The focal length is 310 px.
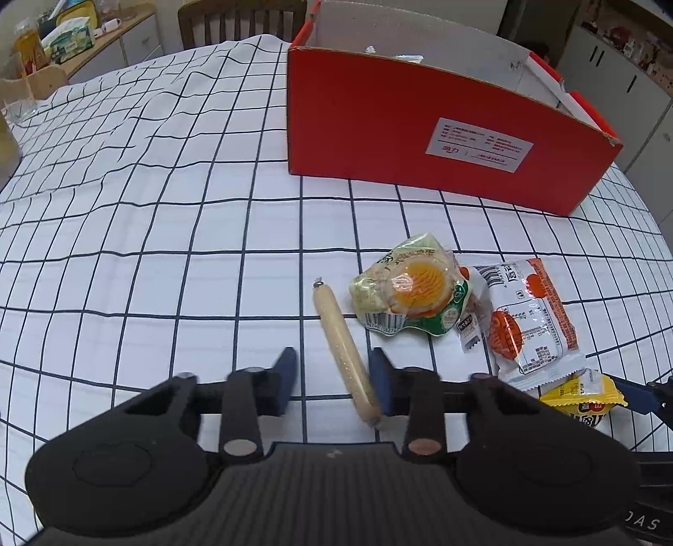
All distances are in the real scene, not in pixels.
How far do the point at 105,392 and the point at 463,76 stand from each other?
0.286 m

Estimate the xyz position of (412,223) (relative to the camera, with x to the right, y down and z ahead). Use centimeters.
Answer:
(5.9, -4.2, 22.5)

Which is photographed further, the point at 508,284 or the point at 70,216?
the point at 70,216

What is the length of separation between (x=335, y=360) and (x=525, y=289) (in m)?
0.125

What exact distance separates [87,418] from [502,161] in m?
0.339

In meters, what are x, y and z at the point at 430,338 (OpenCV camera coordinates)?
(0.059, 0.035, 0.181)

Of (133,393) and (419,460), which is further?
(133,393)

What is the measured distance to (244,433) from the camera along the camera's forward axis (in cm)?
6.5

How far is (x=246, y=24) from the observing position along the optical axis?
0.775 m

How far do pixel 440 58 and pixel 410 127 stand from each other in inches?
8.59

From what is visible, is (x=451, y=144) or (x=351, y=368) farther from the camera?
(x=451, y=144)

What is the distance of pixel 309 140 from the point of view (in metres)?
0.207

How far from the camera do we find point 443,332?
0.168m

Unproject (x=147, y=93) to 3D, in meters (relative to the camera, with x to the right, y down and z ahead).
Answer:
(-0.250, -0.253, 0.314)

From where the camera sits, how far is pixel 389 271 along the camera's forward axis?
6.55 inches

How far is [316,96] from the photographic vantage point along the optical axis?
17.4 centimetres

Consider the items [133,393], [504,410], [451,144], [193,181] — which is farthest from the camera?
[193,181]

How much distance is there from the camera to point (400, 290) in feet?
0.529

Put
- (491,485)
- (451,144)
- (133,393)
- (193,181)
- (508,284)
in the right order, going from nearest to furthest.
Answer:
(491,485), (133,393), (508,284), (451,144), (193,181)

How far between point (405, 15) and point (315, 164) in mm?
238

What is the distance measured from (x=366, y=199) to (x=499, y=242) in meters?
0.112

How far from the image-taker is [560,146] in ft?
0.585

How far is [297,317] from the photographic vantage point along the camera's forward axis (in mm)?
182
